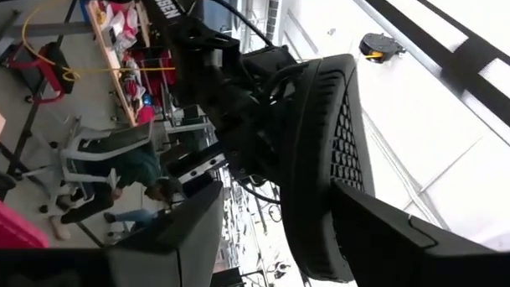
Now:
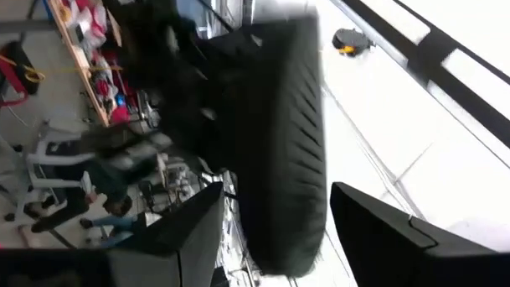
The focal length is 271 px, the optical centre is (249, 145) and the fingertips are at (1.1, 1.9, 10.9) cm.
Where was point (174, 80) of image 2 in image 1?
[223, 100]
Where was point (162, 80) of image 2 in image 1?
[213, 99]
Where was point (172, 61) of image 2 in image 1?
[217, 79]
